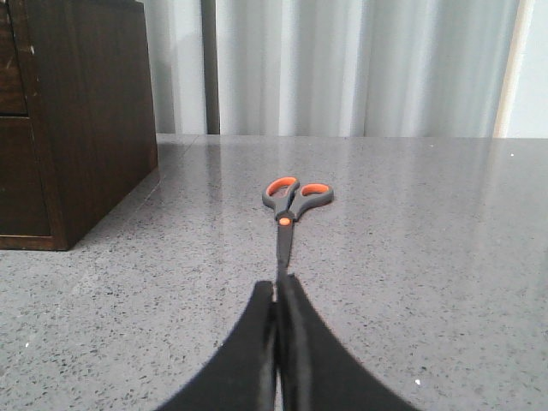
distant one of the spot at <173, 183>, the spot at <372, 41>:
spot at <372, 41>
the spot at <351, 54> z-depth (inches):
28
the spot at <325, 366> depth (inches):
3
the spot at <120, 310> z distance from camera (inches):
11
nearer the camera, the spot at <83, 377> or the spot at <440, 260>:
spot at <83, 377>
